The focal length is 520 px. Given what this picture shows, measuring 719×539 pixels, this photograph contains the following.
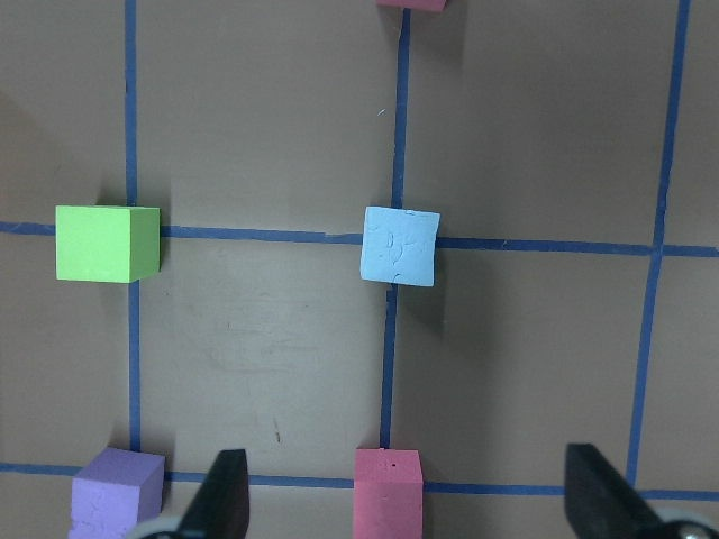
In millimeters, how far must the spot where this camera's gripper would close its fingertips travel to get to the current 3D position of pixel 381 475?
361

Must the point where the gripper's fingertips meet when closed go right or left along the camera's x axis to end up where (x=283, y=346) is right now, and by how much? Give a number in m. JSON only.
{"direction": "left", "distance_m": 0.094}

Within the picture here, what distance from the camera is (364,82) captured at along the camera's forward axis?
0.497 metres

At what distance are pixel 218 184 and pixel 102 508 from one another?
33.0 centimetres

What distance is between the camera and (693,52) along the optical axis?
487mm

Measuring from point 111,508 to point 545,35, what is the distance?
609 millimetres

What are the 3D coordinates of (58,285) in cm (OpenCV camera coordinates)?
(-31.0, 1.8, 52.6)

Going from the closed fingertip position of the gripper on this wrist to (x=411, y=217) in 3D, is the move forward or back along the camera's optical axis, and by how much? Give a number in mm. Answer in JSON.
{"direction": "forward", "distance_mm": 307}

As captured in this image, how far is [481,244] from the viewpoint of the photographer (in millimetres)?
512

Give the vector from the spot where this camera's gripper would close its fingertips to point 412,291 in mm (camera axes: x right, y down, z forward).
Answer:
(36, -36, 358)

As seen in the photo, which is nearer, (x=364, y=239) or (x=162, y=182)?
(x=364, y=239)

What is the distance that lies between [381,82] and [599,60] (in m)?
0.207

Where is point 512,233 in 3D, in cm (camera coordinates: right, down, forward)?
(14.6, -3.5, 51.0)

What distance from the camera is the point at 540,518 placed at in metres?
0.547

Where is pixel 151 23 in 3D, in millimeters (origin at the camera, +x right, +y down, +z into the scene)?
(-203, -234, 494)

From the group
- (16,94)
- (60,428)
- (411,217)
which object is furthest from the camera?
(60,428)

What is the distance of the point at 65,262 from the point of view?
18.50 inches

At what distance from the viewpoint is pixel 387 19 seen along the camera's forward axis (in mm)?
490

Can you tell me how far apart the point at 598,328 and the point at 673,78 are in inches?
9.82

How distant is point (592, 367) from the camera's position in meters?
0.525

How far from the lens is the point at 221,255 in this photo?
0.520 metres

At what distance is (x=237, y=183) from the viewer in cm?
51.0

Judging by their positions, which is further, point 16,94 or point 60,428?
point 60,428

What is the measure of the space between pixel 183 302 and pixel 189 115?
185 mm

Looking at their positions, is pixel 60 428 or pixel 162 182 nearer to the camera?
pixel 162 182

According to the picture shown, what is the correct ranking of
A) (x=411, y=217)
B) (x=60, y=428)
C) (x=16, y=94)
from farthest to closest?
(x=60, y=428) > (x=16, y=94) > (x=411, y=217)

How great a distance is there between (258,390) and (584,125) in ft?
1.364
